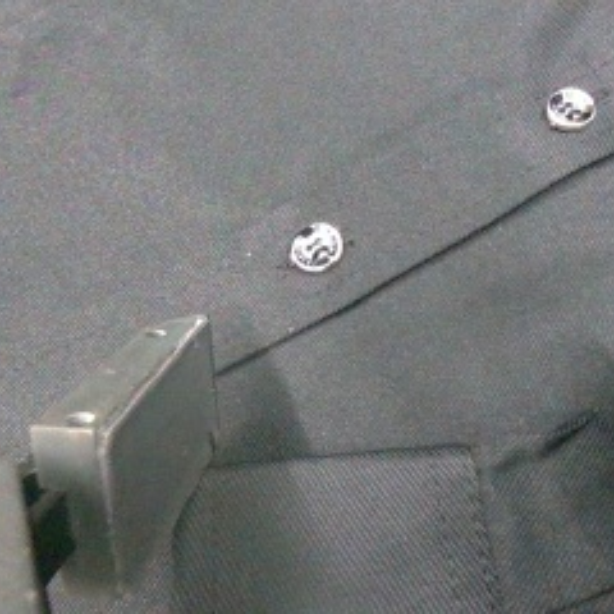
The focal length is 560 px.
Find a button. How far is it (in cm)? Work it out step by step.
Position in the image: (315, 246)
Edges: (290, 248), (344, 248)
Apparent size = 344 - 290 = 54 px
Physical size: about 1.1 cm
Depth = focal length * physical size / apparent size = 560 * 1.1 / 54 = 11.4 cm
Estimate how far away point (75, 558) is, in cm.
6.4
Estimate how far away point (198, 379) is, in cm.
8.3
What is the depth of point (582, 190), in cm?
11.6
